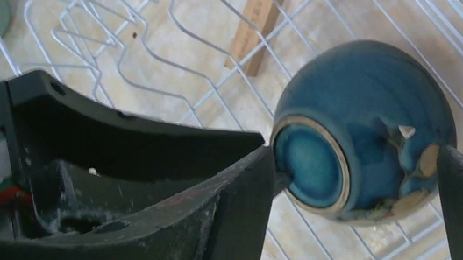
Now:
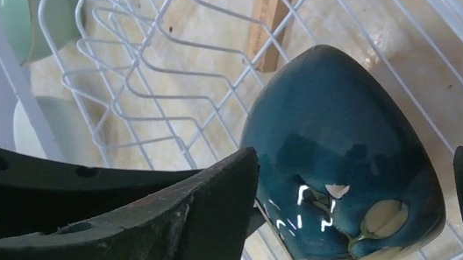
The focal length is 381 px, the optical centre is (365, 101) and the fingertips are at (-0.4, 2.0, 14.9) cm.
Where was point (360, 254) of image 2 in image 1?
[406, 192]
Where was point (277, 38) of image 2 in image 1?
[268, 44]
